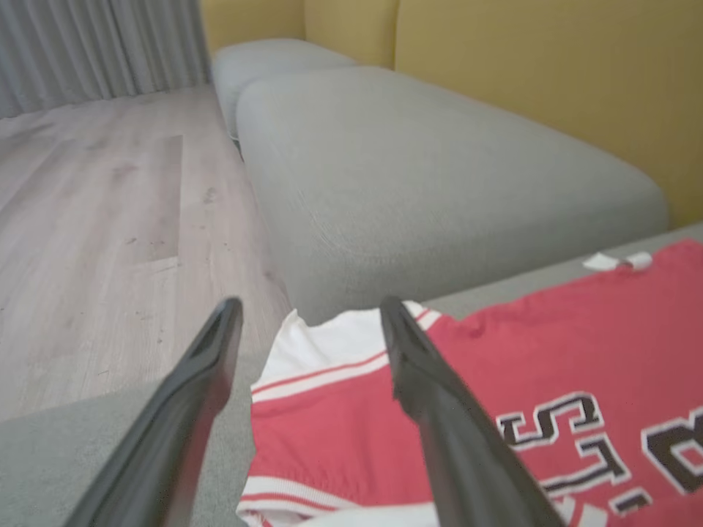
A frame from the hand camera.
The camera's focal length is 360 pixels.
Q1. Camera distance of the surface at x=101, y=450? Reply in plain English.
A1. 8.2 in, roughly.

Q2. At what distance from the camera does the surface at x=680, y=25 appear? Reply in plain English.
A2. 22.1 in, roughly.

Q3. Distance of the surface at x=663, y=160 relative to the surface at x=4, y=126? Reply in plain English.
A3. Somewhere around 136.9 in.

Q4. Where along the depth axis is the surface at x=322, y=159, counting from the camera? Reply in plain English.
A4. About 24.2 in from the camera.

Q5. Is the surface at x=4, y=126 in front of the surface at x=366, y=225, as seen from the camera? Return a boolean.
A5. false

Q6. camera-to-surface at x=97, y=197 minus camera-to-surface at x=663, y=160? Reply in plain English.
A6. Close to 27.0 in.

Q7. Tell me the distance between the surface at x=322, y=159 and the surface at x=366, y=225. Reply in plain English.
A7. Best guess: 8.2 in.

Q8. I'd like to know the distance between the surface at x=101, y=450 and the surface at x=97, y=197. Reply in plain English.
A8. I'd say 56.1 in.

